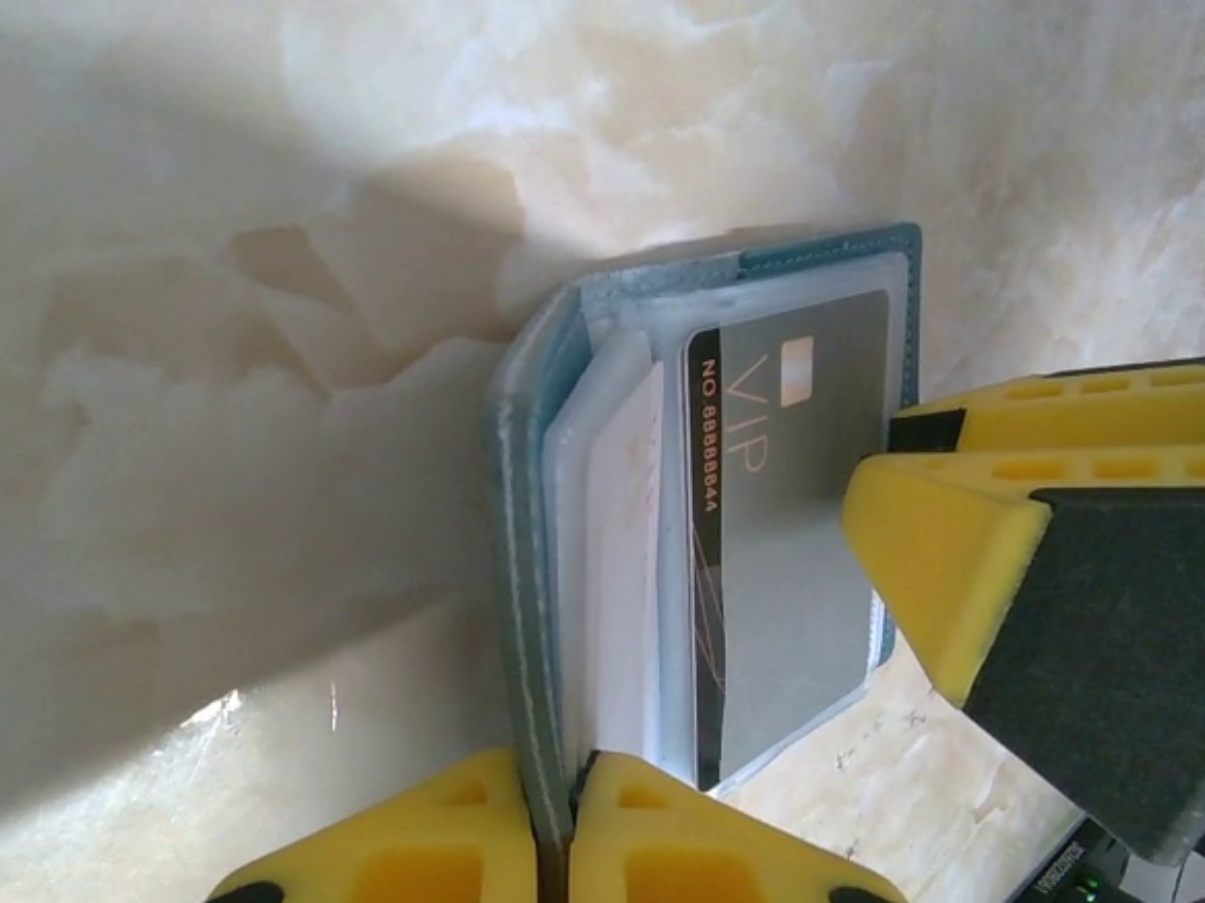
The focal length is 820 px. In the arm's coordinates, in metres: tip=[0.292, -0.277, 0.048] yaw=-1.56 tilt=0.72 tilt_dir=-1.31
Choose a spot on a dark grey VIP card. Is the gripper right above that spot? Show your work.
Dark grey VIP card: pixel (784, 387)
Spot straight below the gripper: (403, 685)
Offset right in the picture ≈ 0.065 m
Offset up in the picture ≈ 0.039 m
Picture right, in the arm's axes = (cos(yaw), sin(yaw)) = (cos(-1.56), sin(-1.56)) = (0.011, -1.000)
Picture up, in the arm's axes = (-sin(yaw), cos(yaw)) = (1.000, 0.011)
Move = offset right · picture right + offset up · picture up = 0.065 · (0.011, -1.000) + 0.039 · (1.000, 0.011) = (0.040, -0.065) m
New position = tip + move = (0.292, -0.277) + (0.040, -0.065) = (0.332, -0.342) m
Distance to move = √(0.040² + (-0.065)²) = 0.076 m
Lined up (within 0.02 m)? 0.076 ≥ 0.02, so no
